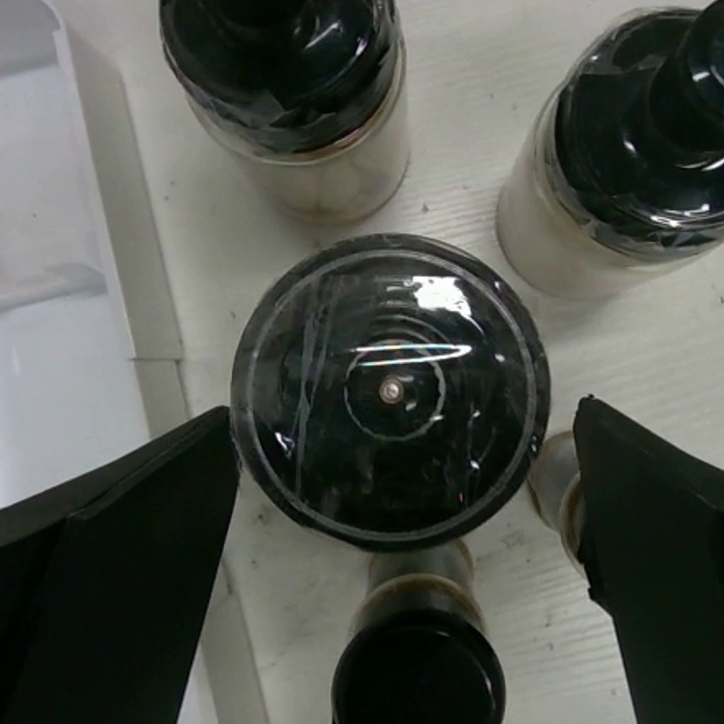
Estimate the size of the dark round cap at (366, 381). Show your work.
Real span ~ 6.2 cm
Edge pixels: (246, 332), (535, 450)
Span in pixels = sqrt((535 - 246)**2 + (450 - 332)**2) = 312 px
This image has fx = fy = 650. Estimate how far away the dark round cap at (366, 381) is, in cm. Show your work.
Distance from the camera = focal length * real span / span in pixels = 650 * 6.2 / 312 = 12.9 cm
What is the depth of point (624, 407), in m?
0.258
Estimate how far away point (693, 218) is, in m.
0.148
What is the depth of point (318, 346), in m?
0.125
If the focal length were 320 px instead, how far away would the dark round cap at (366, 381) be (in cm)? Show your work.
Distance from the camera = focal length * real span / span in pixels = 320 * 6.2 / 312 = 6.4 cm
